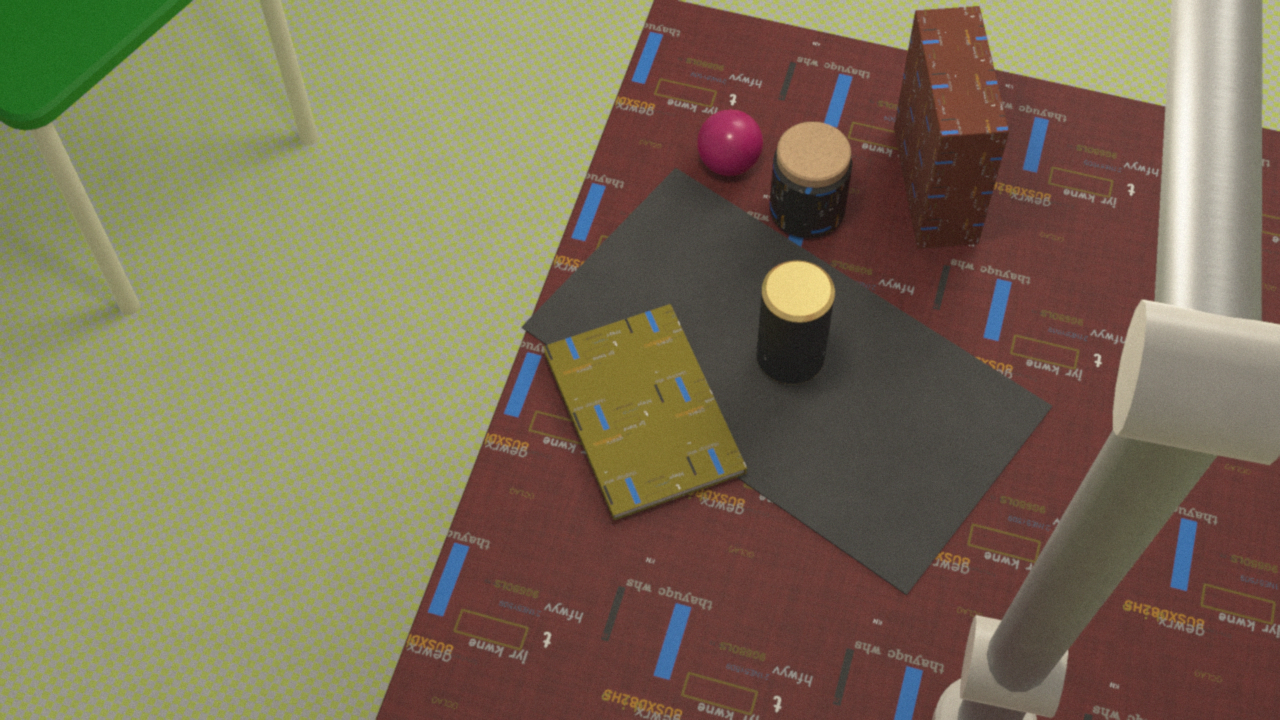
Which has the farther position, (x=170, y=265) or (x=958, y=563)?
(x=170, y=265)

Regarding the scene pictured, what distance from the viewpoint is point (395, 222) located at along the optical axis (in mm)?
2606

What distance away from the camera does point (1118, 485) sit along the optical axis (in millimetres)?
916

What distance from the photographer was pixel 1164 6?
279.9 cm

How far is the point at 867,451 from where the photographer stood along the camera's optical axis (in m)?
1.64

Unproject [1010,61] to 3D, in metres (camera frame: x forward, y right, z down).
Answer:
(2.746, 0.579, -0.466)

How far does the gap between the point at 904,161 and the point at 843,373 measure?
0.821 feet

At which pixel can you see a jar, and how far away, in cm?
(810, 180), 168.1 cm

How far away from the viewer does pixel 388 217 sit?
261.1 centimetres

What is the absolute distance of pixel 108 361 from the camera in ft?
8.17

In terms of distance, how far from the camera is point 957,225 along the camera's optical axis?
172.8cm

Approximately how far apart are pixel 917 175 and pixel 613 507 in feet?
1.48

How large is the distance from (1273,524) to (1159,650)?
0.562 feet

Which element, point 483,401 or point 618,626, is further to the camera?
point 483,401

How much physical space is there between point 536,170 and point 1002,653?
152.0cm

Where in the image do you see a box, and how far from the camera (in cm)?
[949,126], 160.6 cm

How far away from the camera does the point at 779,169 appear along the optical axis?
170.6 cm

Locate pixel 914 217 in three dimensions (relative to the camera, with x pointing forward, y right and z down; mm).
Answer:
(1758, 274, -142)

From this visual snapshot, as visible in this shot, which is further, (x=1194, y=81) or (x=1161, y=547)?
(x=1161, y=547)
